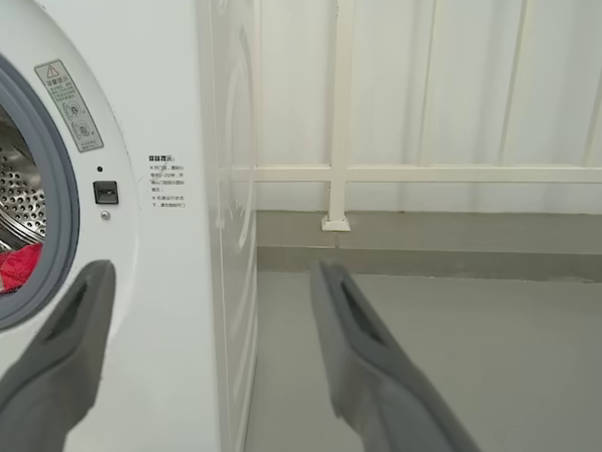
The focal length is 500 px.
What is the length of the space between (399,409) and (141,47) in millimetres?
366

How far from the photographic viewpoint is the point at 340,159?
141.8 centimetres

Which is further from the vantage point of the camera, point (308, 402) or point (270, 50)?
point (270, 50)

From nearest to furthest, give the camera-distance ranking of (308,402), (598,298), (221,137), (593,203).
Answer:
(221,137), (308,402), (598,298), (593,203)

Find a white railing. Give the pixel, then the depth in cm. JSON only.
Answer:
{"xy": [458, 175], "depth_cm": 142.2}

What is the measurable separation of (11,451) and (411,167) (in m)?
1.423

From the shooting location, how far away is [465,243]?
1377mm

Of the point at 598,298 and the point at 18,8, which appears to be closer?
the point at 18,8

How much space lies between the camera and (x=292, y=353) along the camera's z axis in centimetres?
101.5

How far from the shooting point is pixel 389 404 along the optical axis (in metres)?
0.075

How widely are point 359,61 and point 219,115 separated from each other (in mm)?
1050

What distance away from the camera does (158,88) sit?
15.02 inches

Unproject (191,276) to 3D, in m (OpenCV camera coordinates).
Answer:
(-0.101, 0.047, 0.442)

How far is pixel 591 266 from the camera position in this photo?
4.377 ft

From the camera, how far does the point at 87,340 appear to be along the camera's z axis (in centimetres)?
8.1

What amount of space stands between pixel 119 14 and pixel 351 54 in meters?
0.992

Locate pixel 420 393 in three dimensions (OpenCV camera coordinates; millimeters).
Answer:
(17, 25, 77)

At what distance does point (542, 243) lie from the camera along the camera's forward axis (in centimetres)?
138.1
